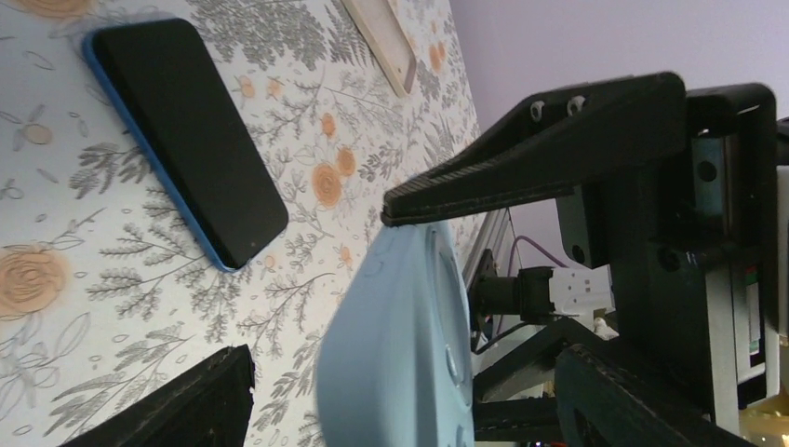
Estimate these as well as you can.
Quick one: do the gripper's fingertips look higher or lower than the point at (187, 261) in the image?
lower

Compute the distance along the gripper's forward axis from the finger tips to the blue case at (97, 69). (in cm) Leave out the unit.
13.7

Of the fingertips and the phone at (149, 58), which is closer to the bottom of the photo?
the fingertips

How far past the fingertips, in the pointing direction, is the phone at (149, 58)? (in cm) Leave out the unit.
16.3

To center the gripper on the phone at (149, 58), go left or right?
left

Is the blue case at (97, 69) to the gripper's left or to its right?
left

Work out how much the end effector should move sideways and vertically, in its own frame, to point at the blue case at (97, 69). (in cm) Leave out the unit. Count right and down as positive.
[-15.2, -5.7]

